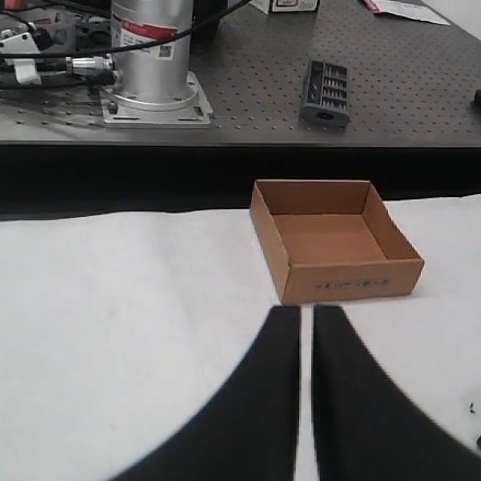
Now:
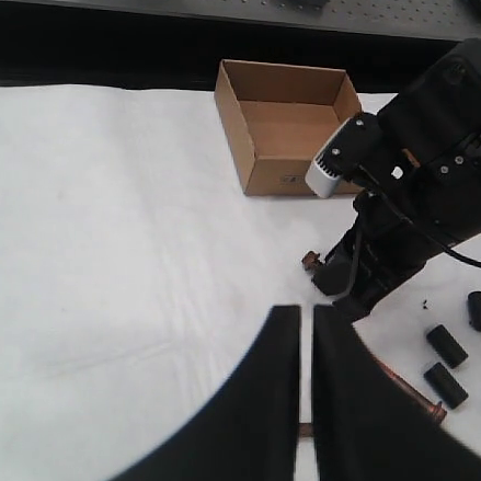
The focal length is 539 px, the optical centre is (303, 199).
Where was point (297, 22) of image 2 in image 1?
[322, 142]
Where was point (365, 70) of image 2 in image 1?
[389, 179]
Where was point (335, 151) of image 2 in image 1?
moved
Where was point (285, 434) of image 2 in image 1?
on the gripper
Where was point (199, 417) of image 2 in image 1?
on the gripper
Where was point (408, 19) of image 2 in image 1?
[425, 131]
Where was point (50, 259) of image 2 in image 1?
[100, 376]
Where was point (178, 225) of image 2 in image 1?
[219, 336]
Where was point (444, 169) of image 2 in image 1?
moved
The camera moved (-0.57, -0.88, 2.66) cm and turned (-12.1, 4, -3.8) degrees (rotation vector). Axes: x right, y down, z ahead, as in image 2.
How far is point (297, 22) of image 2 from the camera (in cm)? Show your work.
In image 1: (322, 142)
Lens distortion: small
Without the rotation = (322, 142) rotated by (12.1, -4, 3.8) degrees = (292, 23)
Shift in x = 292 − 297 = -5 px, too small to triangulate
Depth by eye ≈ 65.4 cm
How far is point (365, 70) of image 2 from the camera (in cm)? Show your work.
In image 1: (389, 179)
Lens distortion: small
Without the rotation = (389, 179) rotated by (12.1, -4, 3.8) degrees = (358, 68)
Shift in x = 358 − 365 = -7 px, too small to triangulate
Depth by eye ≈ 73.9 cm
